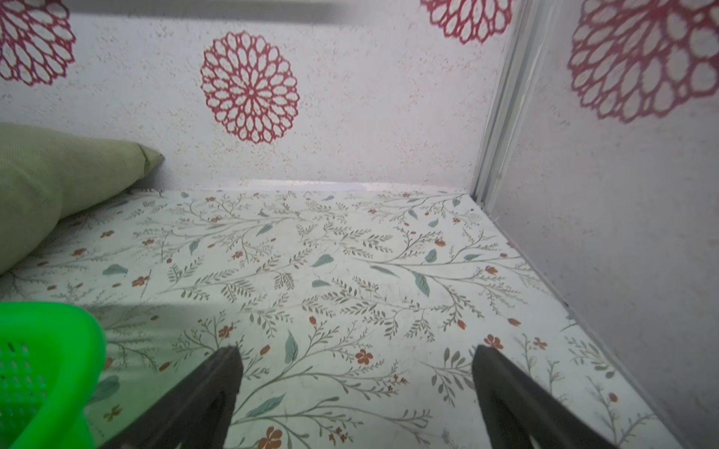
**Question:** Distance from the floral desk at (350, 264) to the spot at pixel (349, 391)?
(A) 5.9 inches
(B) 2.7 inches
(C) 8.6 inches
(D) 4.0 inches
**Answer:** (A) 5.9 inches

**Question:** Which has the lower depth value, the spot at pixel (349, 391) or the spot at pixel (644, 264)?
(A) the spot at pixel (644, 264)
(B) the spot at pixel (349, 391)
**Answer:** (B) the spot at pixel (349, 391)

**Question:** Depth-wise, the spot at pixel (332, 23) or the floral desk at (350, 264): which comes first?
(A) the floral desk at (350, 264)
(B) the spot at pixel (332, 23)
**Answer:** (A) the floral desk at (350, 264)

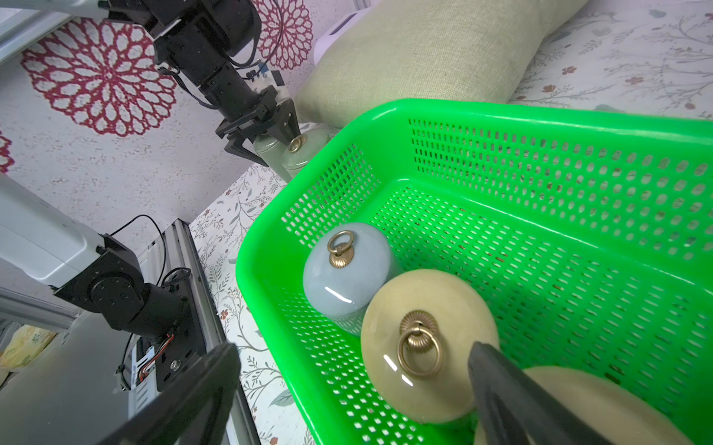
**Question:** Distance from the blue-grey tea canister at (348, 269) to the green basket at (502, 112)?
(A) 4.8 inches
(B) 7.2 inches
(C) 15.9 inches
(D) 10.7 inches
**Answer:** (B) 7.2 inches

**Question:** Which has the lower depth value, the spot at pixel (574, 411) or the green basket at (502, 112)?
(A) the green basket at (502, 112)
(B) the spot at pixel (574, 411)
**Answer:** (B) the spot at pixel (574, 411)

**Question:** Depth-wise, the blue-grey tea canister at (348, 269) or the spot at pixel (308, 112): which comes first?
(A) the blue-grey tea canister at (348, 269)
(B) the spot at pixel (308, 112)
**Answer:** (A) the blue-grey tea canister at (348, 269)

